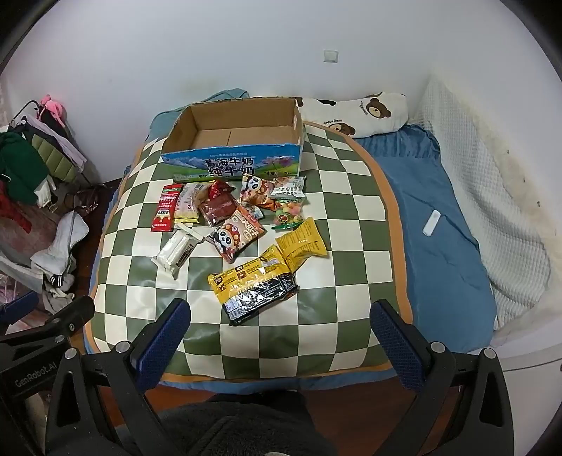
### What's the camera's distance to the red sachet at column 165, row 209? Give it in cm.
~53.7 centimetres

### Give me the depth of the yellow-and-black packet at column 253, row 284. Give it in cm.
~46.8 centimetres

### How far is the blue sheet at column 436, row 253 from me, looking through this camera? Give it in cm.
~80.7 centimetres

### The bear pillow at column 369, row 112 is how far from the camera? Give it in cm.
~107.6 centimetres

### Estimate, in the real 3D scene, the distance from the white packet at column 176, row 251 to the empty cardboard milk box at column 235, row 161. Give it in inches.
~10.3 inches

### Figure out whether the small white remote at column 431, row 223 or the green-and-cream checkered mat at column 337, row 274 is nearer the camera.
the green-and-cream checkered mat

